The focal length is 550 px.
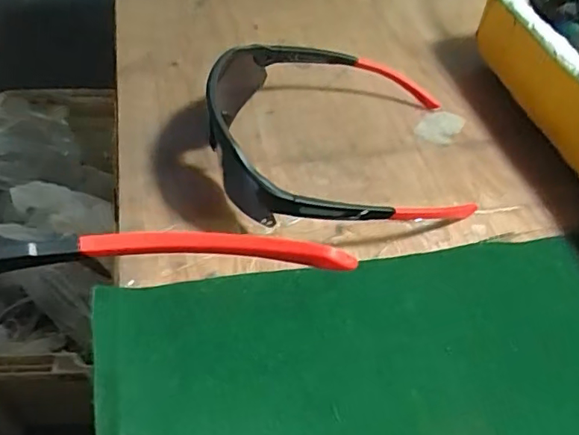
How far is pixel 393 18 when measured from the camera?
508 mm

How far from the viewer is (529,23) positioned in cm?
39.9

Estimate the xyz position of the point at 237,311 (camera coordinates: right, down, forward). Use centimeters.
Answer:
(-2.8, 5.1, 30.3)

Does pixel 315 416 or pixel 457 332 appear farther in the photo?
pixel 457 332

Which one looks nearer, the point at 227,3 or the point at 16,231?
the point at 227,3

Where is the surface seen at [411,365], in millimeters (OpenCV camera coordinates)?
(63, 76, 287)

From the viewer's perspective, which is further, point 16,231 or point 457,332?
point 16,231

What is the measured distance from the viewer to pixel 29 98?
1.070m

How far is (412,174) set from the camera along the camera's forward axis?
382mm

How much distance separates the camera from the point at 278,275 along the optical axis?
0.320 m

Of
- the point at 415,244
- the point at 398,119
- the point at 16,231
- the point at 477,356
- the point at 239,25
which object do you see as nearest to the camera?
the point at 477,356

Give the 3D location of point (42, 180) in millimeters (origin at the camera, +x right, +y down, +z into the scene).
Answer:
(-441, -66, 988)

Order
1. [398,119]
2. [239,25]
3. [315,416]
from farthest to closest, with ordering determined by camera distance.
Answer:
[239,25] > [398,119] > [315,416]

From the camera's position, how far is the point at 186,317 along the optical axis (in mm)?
298

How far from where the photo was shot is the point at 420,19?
0.506 m

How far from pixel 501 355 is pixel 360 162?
15.5cm

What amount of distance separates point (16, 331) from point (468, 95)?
0.752 meters

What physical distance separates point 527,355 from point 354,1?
1.233 feet

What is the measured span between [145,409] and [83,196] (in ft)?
2.506

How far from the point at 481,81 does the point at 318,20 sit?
17.3 cm

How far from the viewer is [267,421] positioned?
266 millimetres

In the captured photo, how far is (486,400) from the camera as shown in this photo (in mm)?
280

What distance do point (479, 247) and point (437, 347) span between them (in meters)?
0.079
